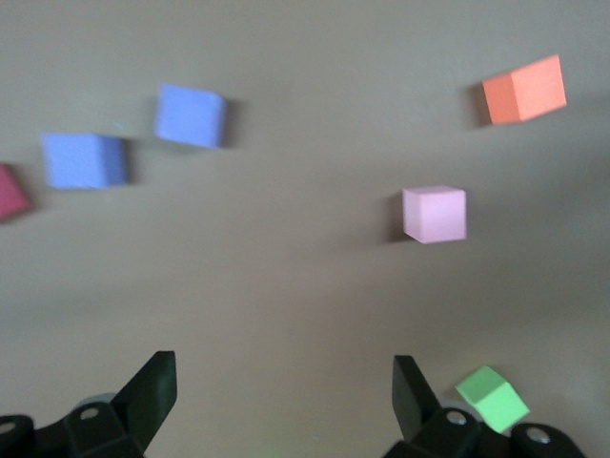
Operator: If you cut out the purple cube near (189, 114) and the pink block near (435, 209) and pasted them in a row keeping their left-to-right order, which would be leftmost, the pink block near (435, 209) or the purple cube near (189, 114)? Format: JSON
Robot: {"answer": "the purple cube"}
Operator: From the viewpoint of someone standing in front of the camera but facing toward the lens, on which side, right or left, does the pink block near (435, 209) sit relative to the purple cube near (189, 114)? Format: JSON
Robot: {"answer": "left"}
